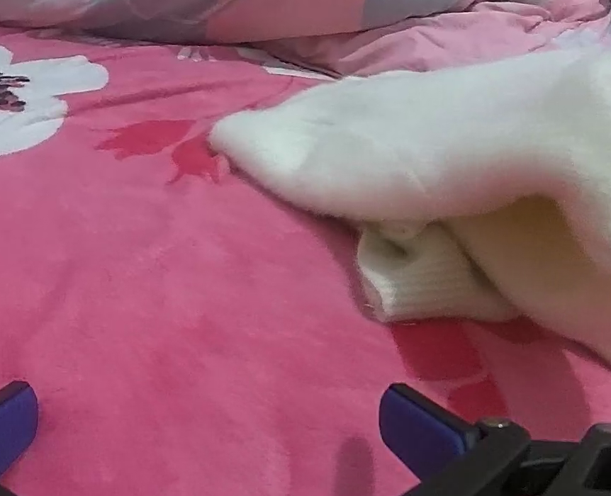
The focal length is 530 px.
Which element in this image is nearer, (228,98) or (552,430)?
(552,430)

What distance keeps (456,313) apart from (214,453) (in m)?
0.136

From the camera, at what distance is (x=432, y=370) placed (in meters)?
0.206

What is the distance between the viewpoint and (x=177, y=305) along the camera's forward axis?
0.196 metres

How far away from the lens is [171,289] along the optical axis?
0.202 m

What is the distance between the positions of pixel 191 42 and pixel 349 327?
1.278ft

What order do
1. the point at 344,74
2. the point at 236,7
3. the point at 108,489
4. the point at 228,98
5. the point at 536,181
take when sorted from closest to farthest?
the point at 108,489 → the point at 536,181 → the point at 228,98 → the point at 236,7 → the point at 344,74

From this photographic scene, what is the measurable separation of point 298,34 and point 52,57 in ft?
0.821

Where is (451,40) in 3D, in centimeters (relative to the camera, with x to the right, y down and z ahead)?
(16.6, -22.3, 53.8)

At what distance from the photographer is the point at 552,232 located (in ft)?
0.661

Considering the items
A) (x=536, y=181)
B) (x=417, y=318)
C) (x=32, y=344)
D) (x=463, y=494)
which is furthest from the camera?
(x=417, y=318)

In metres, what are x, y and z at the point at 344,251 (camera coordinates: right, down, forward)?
(0.019, 0.002, 0.262)

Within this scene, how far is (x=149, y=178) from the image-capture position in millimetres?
270

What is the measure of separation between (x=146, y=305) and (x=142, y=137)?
15.4cm

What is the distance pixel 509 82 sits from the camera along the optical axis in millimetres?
224

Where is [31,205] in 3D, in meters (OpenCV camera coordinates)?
(-0.124, -0.021, 0.221)

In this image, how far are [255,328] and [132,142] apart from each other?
0.160 metres

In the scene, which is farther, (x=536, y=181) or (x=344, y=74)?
(x=344, y=74)

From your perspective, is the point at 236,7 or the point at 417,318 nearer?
the point at 417,318

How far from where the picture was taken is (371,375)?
194mm

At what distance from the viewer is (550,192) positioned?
18.2 centimetres

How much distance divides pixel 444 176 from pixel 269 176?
0.105 meters

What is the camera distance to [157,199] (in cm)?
25.4
